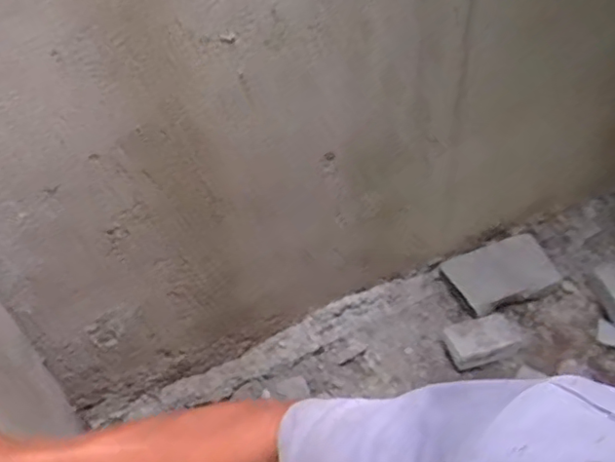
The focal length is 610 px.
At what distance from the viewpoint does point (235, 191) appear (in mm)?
1317

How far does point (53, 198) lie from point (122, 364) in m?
0.524

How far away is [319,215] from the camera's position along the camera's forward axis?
1608 mm

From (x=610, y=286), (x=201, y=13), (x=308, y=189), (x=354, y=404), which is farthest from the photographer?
(x=610, y=286)

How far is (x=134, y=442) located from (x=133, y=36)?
0.744m

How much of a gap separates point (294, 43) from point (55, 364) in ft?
2.896

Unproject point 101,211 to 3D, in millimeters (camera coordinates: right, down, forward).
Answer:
(-406, -40, 1208)

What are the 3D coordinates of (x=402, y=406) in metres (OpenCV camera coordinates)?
(0.060, 0.111, 0.387)

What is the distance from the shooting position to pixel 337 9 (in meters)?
1.142

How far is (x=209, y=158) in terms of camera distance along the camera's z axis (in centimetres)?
123.1

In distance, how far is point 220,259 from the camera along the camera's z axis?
143.6 centimetres

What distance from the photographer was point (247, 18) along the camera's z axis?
1.083m

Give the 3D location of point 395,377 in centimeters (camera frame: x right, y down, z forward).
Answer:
(24.6, 41.2, 171.8)

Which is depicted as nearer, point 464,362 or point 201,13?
point 201,13

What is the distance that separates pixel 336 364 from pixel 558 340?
2.039 feet

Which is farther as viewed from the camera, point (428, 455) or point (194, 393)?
point (194, 393)

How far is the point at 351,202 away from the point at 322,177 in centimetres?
15.4

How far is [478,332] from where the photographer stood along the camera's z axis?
5.576 ft

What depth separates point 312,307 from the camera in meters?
1.712

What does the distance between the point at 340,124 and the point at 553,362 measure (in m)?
0.891

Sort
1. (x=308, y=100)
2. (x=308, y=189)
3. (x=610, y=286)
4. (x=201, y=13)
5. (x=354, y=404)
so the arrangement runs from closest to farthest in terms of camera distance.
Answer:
(x=354, y=404) < (x=201, y=13) < (x=308, y=100) < (x=308, y=189) < (x=610, y=286)

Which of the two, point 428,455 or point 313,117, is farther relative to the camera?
point 313,117

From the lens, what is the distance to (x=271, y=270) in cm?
154.2
